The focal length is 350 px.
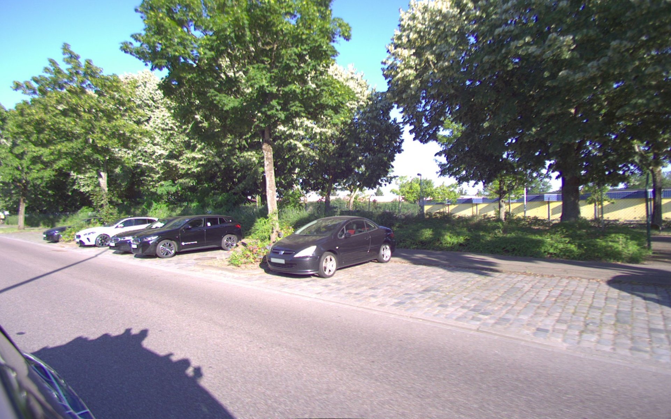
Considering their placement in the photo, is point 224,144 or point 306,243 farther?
point 224,144

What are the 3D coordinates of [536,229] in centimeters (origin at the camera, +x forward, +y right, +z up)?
(1195, 708, -70)

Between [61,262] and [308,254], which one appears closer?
[308,254]

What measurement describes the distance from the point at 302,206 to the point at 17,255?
1289 cm

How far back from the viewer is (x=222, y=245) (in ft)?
48.7

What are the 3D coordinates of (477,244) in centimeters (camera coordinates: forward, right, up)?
(1175, 495, -118)

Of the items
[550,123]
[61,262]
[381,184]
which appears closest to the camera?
[550,123]

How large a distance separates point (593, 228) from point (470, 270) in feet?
17.4

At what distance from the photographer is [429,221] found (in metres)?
14.2

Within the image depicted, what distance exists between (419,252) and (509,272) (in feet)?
12.8

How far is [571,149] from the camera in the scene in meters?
11.0

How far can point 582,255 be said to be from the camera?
989 cm

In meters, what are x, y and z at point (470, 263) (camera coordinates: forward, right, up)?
(9.46, 3.79, -1.46)

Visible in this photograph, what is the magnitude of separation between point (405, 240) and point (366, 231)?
3911mm

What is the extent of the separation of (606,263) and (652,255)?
1.74 m

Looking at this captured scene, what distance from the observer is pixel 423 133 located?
1540cm

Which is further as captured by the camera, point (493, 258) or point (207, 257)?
point (207, 257)

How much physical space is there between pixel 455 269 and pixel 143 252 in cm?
1073

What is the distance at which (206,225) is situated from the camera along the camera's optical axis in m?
14.5

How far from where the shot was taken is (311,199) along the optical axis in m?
19.1

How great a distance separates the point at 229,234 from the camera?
50.1ft

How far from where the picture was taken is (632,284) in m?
6.85

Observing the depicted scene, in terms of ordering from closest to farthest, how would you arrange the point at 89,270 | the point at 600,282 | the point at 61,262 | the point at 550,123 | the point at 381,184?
1. the point at 600,282
2. the point at 550,123
3. the point at 89,270
4. the point at 61,262
5. the point at 381,184
